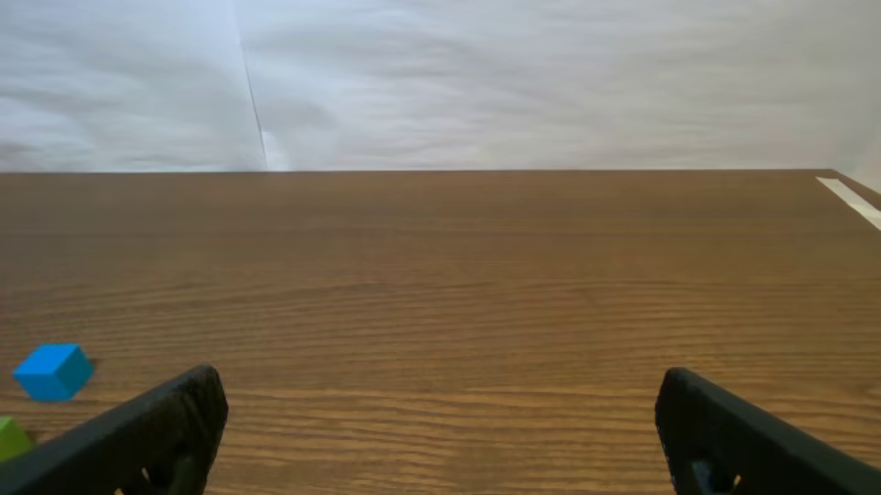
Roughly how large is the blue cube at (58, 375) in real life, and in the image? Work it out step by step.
True size ~ 3.9 cm
Opposite edges: (34, 351), (75, 392)
Apparent size = sqrt((75 - 34)**2 + (392 - 351)**2) = 58 px
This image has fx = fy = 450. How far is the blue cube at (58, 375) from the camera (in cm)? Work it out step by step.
Depth = focal length * true size / apparent size = 450 * 3.9 / 58 = 30.3 cm
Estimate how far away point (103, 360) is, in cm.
33.6
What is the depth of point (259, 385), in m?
0.32
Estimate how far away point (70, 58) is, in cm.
55.2
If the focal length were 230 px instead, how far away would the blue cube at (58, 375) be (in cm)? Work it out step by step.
Depth = focal length * true size / apparent size = 230 * 3.9 / 58 = 15.5 cm
